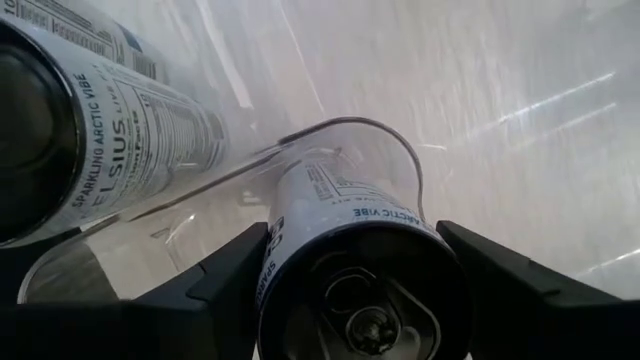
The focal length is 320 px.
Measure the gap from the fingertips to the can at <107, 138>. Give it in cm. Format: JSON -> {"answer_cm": 8.0}
